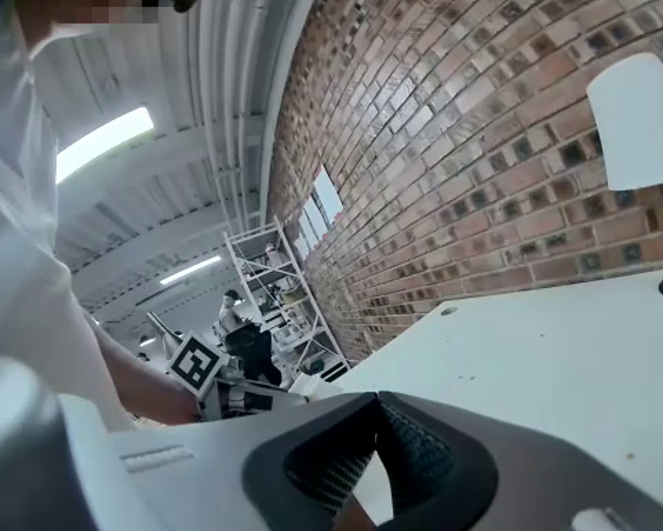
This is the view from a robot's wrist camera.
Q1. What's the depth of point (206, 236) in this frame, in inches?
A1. It's about 153.3 inches away.

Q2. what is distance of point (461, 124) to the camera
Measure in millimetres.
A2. Maybe 449 millimetres.

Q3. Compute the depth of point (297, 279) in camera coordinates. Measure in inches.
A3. It's roughly 100.2 inches from the lens.

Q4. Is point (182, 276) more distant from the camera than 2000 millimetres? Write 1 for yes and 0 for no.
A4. 1

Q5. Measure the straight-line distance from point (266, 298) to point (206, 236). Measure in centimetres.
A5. I'd say 243.0 centimetres.

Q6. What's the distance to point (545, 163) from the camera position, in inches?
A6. The camera is 11.6 inches from point (545, 163).

